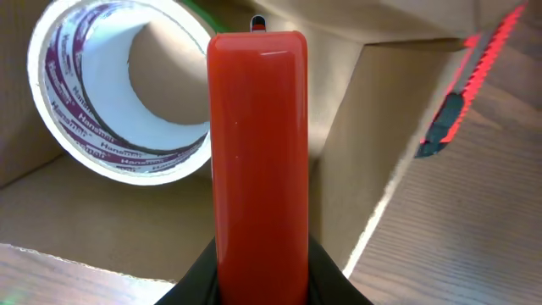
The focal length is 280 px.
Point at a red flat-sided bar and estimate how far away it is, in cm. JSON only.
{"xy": [256, 144], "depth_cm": 6.2}
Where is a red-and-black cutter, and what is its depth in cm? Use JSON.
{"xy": [461, 94], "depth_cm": 18.6}
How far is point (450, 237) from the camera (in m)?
0.241
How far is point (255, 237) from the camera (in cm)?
6.5
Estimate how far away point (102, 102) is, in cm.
15.3
